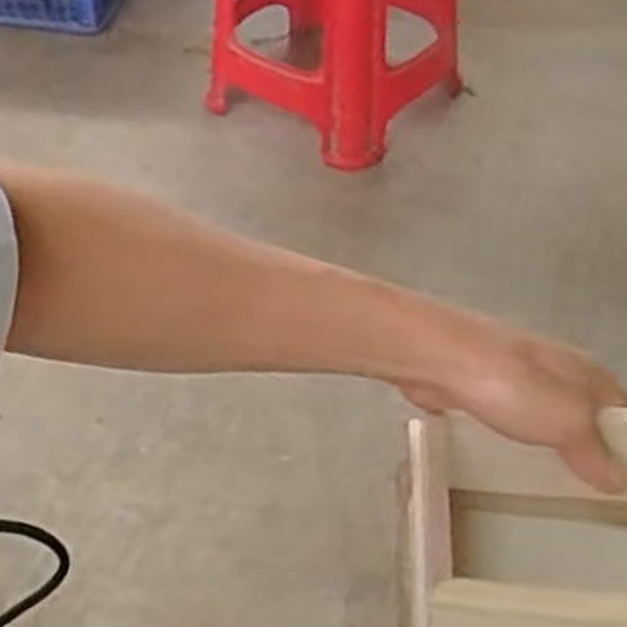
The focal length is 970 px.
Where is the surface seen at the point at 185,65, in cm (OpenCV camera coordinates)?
(-27.3, -52.8, 201.3)

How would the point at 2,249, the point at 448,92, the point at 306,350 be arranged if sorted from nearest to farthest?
the point at 2,249, the point at 306,350, the point at 448,92

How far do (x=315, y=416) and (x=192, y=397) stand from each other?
0.178 metres

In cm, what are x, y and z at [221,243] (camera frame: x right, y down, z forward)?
(-3.8, -2.9, 39.9)

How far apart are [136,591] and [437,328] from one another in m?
0.800

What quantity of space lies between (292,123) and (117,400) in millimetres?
764

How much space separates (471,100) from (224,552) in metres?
1.122

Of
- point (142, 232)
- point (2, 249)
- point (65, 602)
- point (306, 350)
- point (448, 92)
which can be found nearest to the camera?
point (2, 249)

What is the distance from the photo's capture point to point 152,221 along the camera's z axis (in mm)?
383

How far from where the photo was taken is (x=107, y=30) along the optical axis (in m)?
2.059

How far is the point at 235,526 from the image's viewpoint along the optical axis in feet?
3.872

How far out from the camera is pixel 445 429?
0.476 m

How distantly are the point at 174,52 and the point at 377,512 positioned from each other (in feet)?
3.926

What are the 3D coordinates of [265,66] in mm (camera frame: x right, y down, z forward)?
(-85, -436, 1688)

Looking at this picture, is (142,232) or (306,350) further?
(306,350)

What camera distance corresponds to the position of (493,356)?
0.431 m

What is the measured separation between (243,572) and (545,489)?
68.1cm

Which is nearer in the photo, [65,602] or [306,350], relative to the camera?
[306,350]

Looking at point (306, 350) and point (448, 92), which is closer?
point (306, 350)

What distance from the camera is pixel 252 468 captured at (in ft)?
4.059

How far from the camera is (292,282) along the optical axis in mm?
410

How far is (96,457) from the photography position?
1.240 meters

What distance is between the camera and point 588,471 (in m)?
0.478
